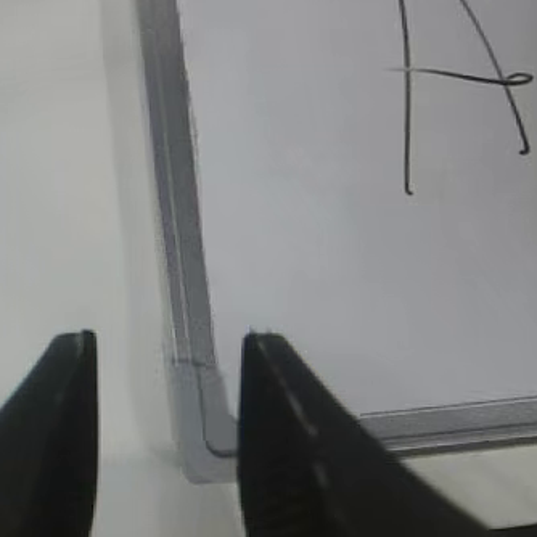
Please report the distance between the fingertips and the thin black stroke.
About 26.9 cm
